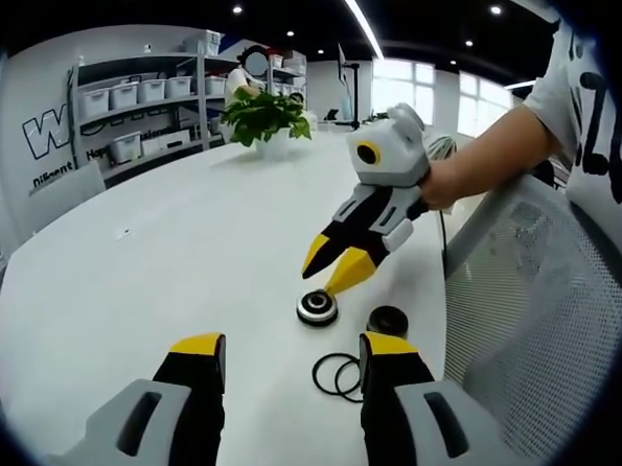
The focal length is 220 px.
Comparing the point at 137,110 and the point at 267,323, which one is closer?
the point at 267,323

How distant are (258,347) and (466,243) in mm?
331

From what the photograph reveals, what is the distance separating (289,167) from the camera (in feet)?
2.38

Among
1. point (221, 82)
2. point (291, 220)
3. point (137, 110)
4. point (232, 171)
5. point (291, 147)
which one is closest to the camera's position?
point (291, 220)

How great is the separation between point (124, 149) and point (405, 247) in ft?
7.82

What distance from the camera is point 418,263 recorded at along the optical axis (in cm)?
30.1

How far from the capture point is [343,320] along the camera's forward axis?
220mm

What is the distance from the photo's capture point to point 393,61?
12.185ft

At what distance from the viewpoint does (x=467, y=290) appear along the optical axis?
0.802ft

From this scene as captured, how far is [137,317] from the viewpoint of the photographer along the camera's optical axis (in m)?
0.20

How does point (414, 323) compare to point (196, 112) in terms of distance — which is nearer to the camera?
point (414, 323)

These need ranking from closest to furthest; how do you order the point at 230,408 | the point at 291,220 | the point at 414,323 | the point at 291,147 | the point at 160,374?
1. the point at 160,374
2. the point at 230,408
3. the point at 414,323
4. the point at 291,220
5. the point at 291,147

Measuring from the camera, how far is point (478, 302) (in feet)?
0.70

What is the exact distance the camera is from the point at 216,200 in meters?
0.49

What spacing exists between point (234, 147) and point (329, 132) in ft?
3.11

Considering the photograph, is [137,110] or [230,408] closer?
[230,408]

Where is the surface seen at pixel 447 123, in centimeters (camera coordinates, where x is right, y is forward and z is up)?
(316.5, 390.7, 249.6)

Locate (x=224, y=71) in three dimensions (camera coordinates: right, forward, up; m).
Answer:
(-1.202, 2.343, 2.302)

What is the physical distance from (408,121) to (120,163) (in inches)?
94.33

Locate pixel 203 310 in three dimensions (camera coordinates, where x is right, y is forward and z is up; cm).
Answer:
(-12.3, 22.2, -9.0)

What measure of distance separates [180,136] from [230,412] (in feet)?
8.79

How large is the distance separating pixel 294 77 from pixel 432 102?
3106 mm

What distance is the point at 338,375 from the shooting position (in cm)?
16.6
